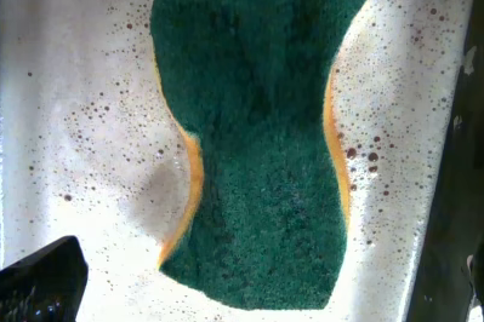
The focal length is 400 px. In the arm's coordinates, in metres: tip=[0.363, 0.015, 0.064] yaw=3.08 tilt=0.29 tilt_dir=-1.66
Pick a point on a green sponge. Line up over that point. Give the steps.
Green sponge: at (255, 141)
Going straight down, the gripper lands at: (277, 200)
Error right in the picture ≈ -0.007 m
Error up in the picture ≈ 0.021 m
Picture right, in the arm's axes = (cos(yaw), sin(yaw)) = (cos(3.08), sin(3.08)) = (-0.998, 0.062)
Picture up, in the arm's axes = (-sin(yaw), cos(yaw)) = (-0.062, -0.998)
Move = error right * picture right + error up * picture up = -0.007 * (-0.998, 0.062) + 0.021 * (-0.062, -0.998) = (0.006, -0.021) m
Target = tip + move = (0.363, 0.015) + (0.006, -0.021) = (0.369, -0.006) m
Length of the move = sqrt(0.006^2 + (-0.021)^2) = 0.022 m
Already lined up (within 0.02 m)? 0.022 >= 0.02, so no
